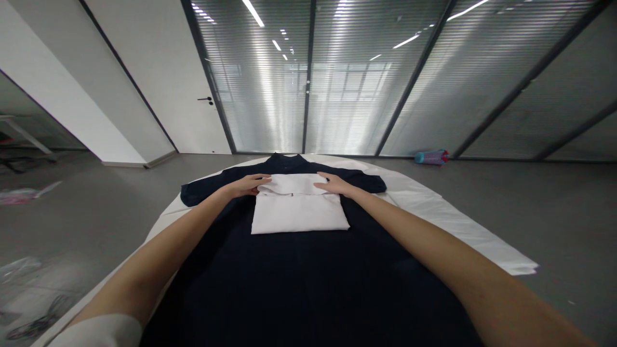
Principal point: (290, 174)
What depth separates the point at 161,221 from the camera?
1.317 feet

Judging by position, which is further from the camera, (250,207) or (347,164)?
(347,164)

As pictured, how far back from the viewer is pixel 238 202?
16.72 inches

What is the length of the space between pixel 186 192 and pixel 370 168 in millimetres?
676

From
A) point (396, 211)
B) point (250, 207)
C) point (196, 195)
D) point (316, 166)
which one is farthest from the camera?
point (316, 166)

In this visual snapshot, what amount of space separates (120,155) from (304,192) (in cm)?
288.4

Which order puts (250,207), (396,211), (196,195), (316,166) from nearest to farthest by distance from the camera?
(396,211), (250,207), (196,195), (316,166)

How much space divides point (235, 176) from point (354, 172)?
0.438 m

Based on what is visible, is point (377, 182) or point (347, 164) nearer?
point (377, 182)

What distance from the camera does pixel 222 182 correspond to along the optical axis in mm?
540

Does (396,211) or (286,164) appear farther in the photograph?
(286,164)

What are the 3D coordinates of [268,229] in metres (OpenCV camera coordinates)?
(-0.050, 0.163, 0.340)

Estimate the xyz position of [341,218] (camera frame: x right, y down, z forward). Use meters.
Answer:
(0.117, 0.138, 0.352)

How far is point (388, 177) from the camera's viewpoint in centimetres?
55.7

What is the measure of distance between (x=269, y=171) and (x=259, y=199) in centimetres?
20.5

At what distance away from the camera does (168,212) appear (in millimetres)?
428

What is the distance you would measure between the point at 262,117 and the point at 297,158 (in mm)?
3601

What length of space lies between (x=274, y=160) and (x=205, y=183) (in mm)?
290

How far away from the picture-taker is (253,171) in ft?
1.934

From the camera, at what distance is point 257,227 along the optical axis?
344 mm

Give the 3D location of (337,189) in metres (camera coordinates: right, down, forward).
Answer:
(0.125, 0.056, 0.405)

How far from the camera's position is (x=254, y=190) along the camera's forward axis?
0.458 meters

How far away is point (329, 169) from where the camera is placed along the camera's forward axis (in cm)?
58.5
